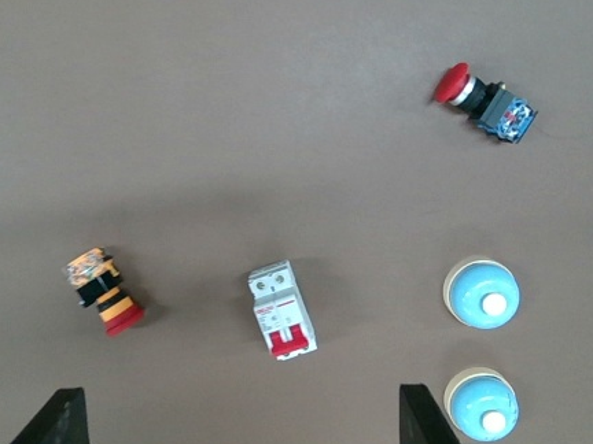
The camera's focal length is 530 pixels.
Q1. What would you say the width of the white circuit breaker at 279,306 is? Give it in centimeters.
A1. ~4.0 centimeters

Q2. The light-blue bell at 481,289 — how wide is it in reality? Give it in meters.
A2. ~0.063 meters

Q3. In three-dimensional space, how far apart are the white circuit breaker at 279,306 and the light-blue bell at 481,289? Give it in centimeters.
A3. ~17.7 centimeters

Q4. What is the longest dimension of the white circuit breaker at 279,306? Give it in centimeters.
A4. ~7.7 centimeters

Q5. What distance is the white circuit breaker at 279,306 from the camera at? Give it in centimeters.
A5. ~43.0 centimeters

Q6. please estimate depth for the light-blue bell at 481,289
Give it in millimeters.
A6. ~458 millimeters

